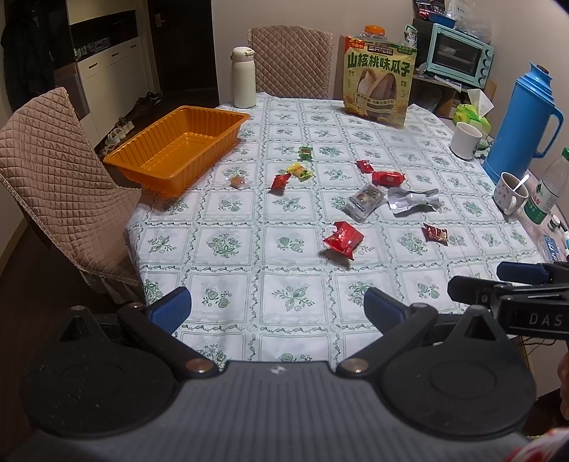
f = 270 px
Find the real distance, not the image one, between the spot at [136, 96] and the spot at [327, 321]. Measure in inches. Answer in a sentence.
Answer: The direct distance between the spot at [136, 96] and the spot at [327, 321] works out to 121.9 in.
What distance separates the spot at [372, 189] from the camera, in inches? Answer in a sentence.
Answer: In this image, the depth of the spot at [372, 189] is roughly 17.6 in.
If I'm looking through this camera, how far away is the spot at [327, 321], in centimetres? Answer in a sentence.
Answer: In this image, the depth of the spot at [327, 321] is roughly 31.1 cm.
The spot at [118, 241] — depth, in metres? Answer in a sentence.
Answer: Along the camera's viewing axis, the spot at [118, 241] is 0.799 m out.
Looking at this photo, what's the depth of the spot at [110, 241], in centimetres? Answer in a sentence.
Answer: The depth of the spot at [110, 241] is 79.5 cm.
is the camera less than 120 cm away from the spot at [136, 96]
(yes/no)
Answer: no
